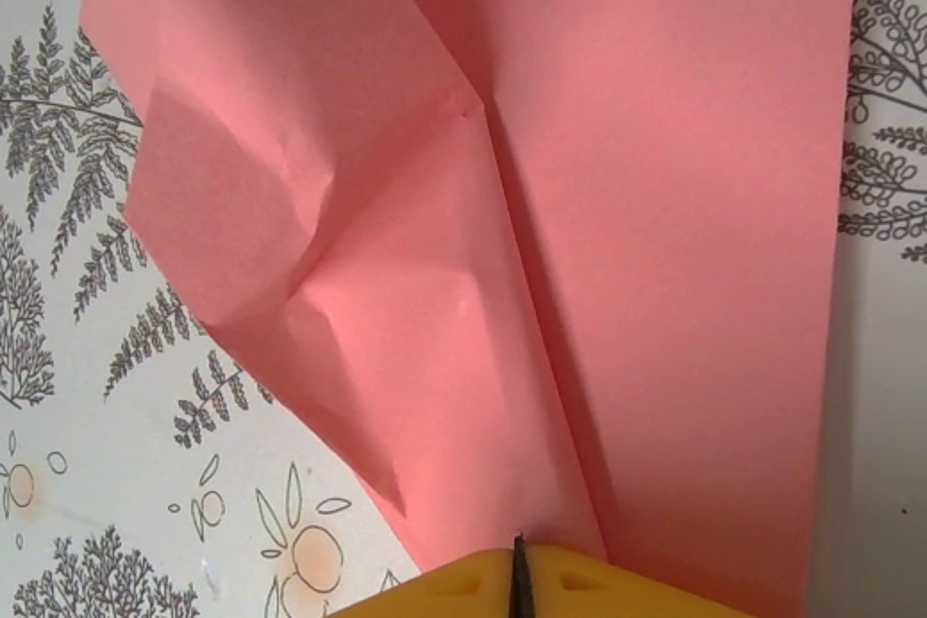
**Question:** Is the paper located at (x=484, y=179) within 20mm of the gripper's line of approach? (yes/no)
**Answer:** No.

**Question:** Still short of the paper located at (x=484, y=179) after the jaws advance 50mm straight ahead? (yes/no)
**Answer:** No.

